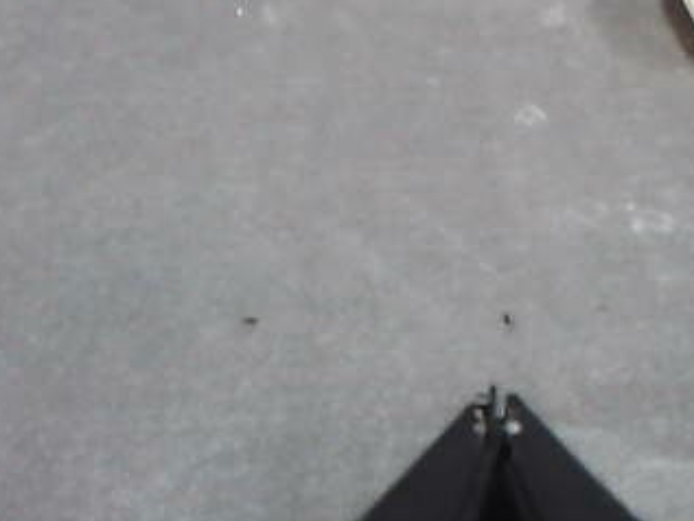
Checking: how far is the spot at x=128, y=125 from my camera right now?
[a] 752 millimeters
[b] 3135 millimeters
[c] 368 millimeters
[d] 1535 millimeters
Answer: c
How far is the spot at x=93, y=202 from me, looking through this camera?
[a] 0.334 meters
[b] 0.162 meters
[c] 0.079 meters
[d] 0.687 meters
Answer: a
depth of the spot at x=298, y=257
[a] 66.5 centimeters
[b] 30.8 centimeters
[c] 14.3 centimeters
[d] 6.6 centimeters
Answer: b
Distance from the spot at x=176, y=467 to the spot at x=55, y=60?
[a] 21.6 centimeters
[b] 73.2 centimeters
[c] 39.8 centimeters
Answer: a
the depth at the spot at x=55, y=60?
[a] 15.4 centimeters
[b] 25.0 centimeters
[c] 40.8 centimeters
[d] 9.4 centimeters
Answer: c
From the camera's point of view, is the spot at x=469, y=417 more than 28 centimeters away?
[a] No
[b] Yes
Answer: a
